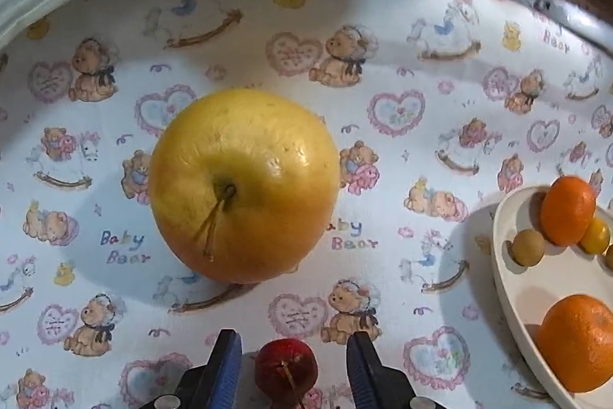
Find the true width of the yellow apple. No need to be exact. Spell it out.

Three inches

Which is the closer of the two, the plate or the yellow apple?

The yellow apple

